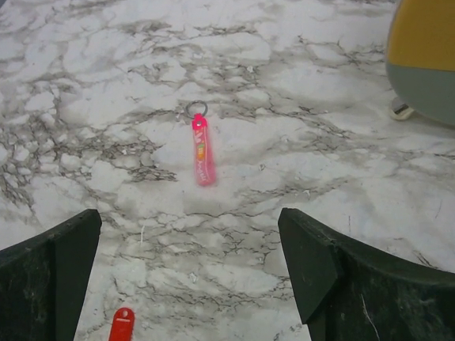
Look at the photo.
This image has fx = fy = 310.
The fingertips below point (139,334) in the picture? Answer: No.
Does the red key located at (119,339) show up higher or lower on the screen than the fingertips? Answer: Lower.
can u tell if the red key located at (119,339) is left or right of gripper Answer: Left.
